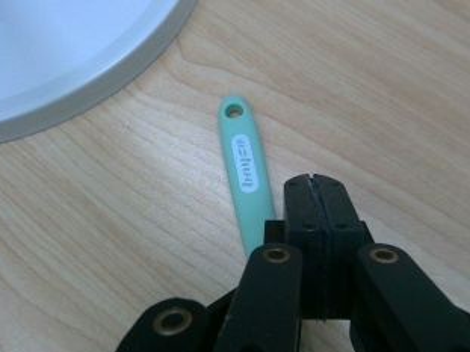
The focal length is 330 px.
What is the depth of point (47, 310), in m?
0.111
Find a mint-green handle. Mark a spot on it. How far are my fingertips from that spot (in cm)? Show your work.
Where the fingertips would meet: at (309, 200), depth ≈ 11.2 cm
Mint-green handle: at (247, 172), depth ≈ 12.2 cm
Ahead = object depth - fingertip depth = 12.2 - 11.2 = 1.0 cm
Right of the fingertips ≈ -2.2 cm
Down from the fingertips ≈ -0.9 cm
Total distance = √(ahead² + right² + down²) = √(1.0² + (-2.2)² + (-0.9)²) = 2.6 cm
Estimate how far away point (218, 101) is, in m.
0.141
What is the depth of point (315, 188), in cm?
9.5
